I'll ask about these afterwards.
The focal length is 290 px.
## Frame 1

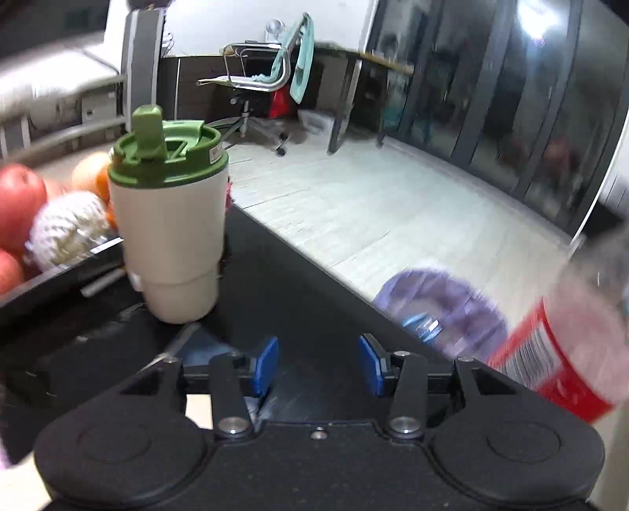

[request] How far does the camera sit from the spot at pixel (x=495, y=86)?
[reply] about 170.8 cm
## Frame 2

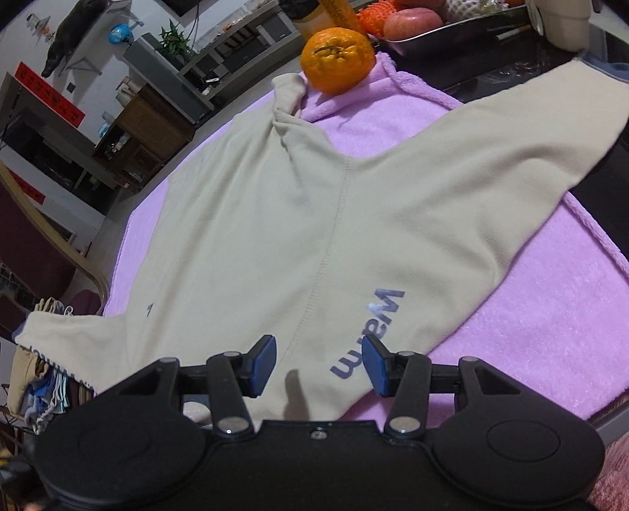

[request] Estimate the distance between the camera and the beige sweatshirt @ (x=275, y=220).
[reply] about 27.7 cm
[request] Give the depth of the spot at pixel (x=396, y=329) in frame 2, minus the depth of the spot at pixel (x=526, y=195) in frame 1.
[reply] -178.7 cm
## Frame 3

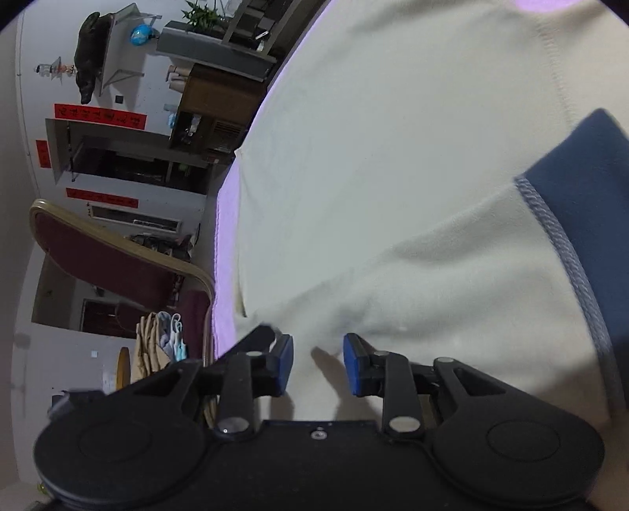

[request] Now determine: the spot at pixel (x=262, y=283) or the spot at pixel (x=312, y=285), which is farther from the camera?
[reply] the spot at pixel (x=262, y=283)
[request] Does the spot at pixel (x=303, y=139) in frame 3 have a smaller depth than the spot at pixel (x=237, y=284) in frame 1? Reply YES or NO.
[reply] NO
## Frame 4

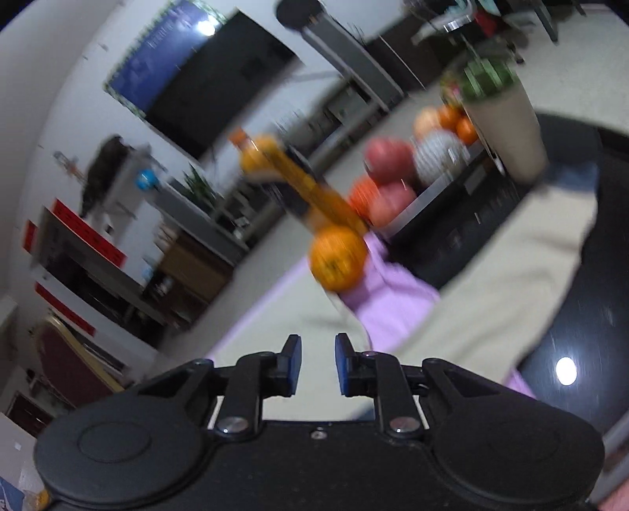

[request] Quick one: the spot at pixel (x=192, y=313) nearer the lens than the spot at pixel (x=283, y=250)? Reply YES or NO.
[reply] NO
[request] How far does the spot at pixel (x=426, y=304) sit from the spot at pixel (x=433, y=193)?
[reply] about 16.9 cm
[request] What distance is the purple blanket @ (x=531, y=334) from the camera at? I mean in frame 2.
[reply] about 12.7 cm
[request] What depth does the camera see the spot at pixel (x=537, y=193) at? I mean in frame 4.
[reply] about 28.4 cm
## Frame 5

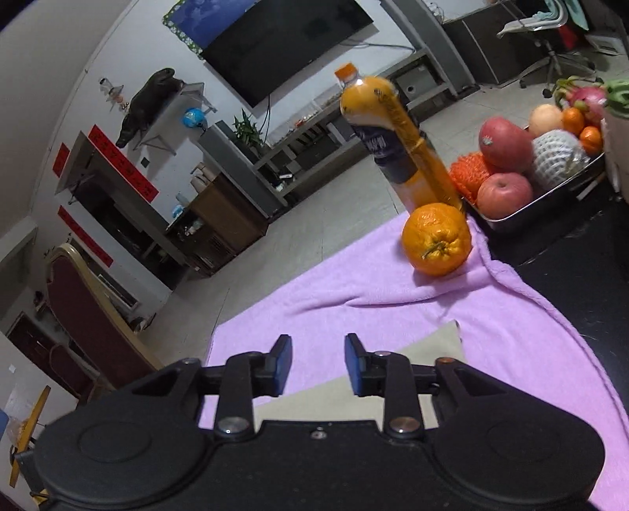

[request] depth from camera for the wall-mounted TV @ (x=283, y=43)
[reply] about 169.9 cm
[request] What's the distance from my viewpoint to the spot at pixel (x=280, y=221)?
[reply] about 237.5 cm
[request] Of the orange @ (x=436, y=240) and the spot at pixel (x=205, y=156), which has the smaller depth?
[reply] the orange @ (x=436, y=240)
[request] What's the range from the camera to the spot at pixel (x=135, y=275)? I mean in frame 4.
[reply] about 264.6 cm
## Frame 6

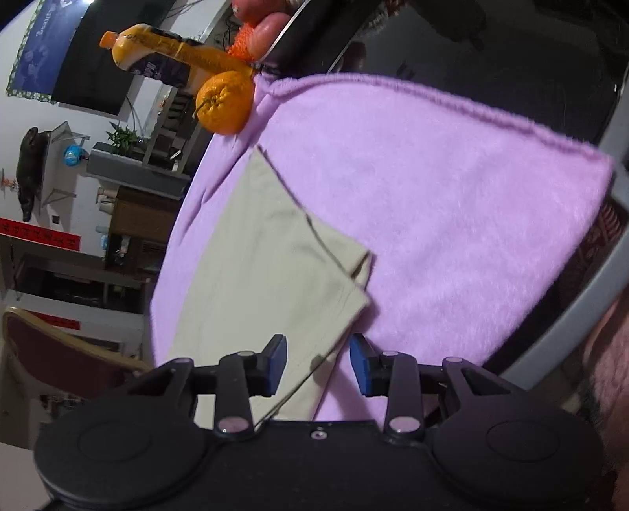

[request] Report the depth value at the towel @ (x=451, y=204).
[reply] about 13.5 cm
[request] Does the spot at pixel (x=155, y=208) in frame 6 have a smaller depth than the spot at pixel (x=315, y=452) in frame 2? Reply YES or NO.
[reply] NO
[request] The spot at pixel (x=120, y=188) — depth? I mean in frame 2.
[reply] about 302.2 cm
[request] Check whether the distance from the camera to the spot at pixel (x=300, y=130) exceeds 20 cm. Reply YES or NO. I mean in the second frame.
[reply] YES
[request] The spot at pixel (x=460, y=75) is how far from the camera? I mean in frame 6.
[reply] about 13.6 cm
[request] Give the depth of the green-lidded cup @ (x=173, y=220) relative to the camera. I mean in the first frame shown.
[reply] about 14.0 cm
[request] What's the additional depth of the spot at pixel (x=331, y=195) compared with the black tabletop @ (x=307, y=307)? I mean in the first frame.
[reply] about 112.1 cm
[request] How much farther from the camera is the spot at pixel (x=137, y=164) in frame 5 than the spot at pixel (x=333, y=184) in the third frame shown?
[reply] 210.9 cm
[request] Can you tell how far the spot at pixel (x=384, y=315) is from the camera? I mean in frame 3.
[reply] about 14.9 cm
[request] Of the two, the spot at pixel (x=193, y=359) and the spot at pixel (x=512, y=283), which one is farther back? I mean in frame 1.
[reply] the spot at pixel (x=512, y=283)
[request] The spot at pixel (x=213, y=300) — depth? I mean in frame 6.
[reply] about 33.3 cm
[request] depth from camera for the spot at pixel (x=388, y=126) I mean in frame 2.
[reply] about 26.0 cm
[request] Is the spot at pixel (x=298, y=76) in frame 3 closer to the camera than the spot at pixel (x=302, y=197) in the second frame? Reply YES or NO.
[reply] NO
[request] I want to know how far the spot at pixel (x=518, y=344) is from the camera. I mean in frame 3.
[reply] about 9.0 cm
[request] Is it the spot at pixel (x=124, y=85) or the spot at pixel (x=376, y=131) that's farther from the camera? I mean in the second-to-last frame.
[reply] the spot at pixel (x=124, y=85)
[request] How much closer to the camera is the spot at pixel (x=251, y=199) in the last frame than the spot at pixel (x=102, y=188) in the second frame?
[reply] 291.1 cm
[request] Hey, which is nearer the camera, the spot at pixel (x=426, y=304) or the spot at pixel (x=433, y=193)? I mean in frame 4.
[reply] the spot at pixel (x=426, y=304)
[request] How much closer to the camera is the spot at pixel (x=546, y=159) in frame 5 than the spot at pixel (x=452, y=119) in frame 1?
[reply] 180.3 cm
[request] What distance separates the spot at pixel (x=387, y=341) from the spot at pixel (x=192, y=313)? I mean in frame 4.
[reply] about 263.0 cm
